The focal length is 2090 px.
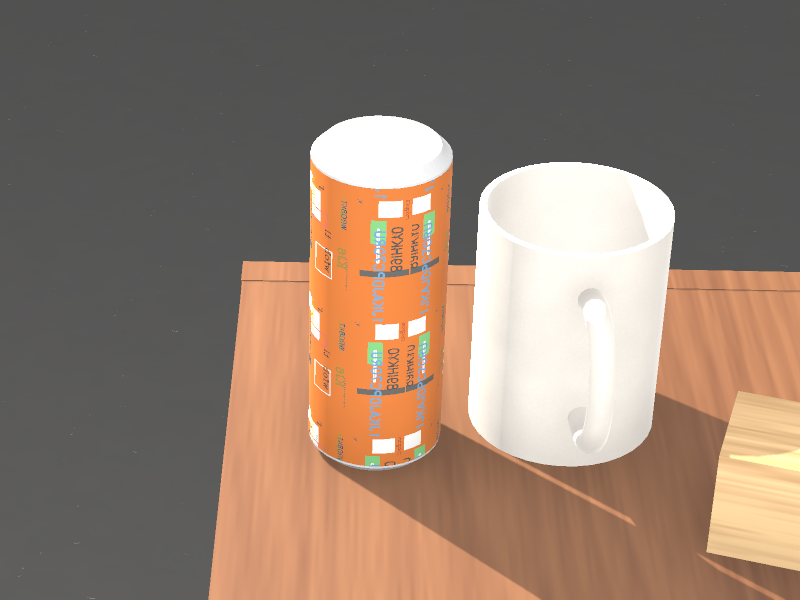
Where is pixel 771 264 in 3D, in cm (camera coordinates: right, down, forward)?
(63.3, -6.0, 356.0)

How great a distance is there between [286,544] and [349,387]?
65 millimetres

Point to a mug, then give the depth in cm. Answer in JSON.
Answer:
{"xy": [568, 311], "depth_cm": 79.5}

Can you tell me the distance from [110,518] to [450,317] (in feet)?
6.739

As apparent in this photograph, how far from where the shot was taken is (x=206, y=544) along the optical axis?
2.870 m

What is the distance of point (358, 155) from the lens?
76.7 cm

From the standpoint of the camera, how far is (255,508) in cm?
80.4

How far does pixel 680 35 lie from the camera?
4352mm

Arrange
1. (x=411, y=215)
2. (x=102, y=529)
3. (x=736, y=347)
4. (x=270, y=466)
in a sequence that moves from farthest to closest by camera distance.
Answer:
(x=102, y=529)
(x=736, y=347)
(x=270, y=466)
(x=411, y=215)

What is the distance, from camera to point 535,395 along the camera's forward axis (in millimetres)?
819

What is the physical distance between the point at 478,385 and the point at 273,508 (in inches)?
3.92

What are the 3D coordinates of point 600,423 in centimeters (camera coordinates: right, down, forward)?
(7.5, 4.6, 77.9)

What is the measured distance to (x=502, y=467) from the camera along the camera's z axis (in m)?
0.831

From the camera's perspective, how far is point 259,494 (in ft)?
2.663

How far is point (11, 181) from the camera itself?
12.250ft

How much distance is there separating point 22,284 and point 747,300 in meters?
2.610

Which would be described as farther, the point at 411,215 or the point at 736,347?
the point at 736,347

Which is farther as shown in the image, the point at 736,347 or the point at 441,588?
the point at 736,347
